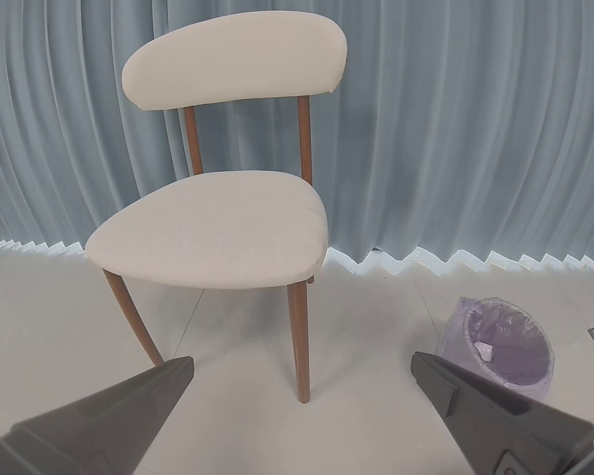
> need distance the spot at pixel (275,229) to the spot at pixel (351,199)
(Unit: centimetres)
54.3 cm.
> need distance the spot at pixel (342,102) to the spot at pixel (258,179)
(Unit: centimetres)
40.0 cm.
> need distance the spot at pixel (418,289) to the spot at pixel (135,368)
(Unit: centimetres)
97.8 cm.
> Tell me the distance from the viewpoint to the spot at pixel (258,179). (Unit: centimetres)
50.1 cm.
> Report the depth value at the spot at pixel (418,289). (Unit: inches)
31.8 in.
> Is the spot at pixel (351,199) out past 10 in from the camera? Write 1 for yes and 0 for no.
1
